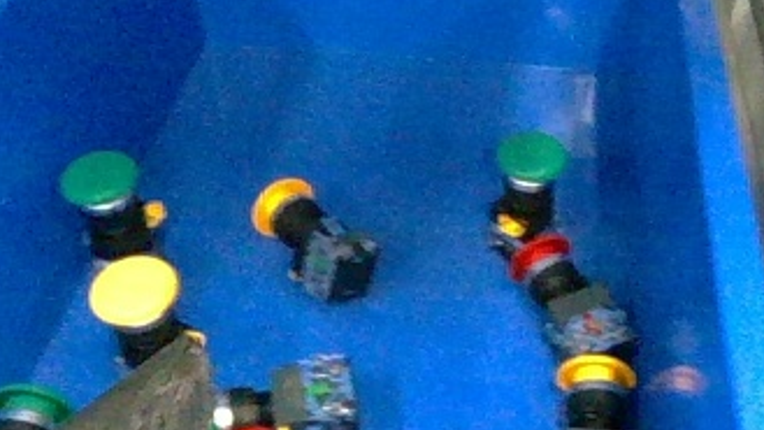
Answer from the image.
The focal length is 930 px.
Is the tool center point of the end effector to the left of the green-capped button at pixel <98, 180>?
[1] Yes
[2] No
-> 2
Can you confirm whether the gripper is to the right of the yellow button at pixel <135, 287>?
[1] No
[2] Yes
-> 2
Given the green-capped button at pixel <98, 180>, is the yellow button at pixel <135, 287> down or up from it in the picture?
[1] down
[2] up
-> 1
